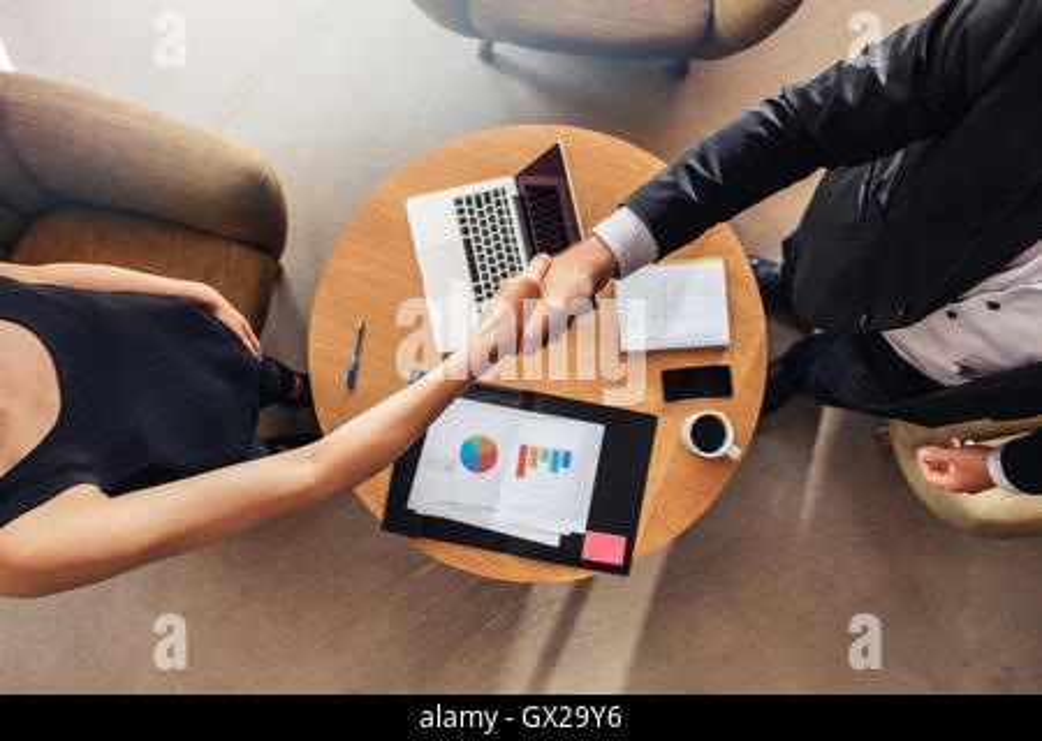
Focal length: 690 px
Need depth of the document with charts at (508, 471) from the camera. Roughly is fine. About 1.3 m
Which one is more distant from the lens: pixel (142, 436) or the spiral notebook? The spiral notebook
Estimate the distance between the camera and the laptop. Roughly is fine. About 1.4 m
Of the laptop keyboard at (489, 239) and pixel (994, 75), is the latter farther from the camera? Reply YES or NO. NO
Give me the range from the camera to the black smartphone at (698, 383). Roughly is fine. About 1.4 m
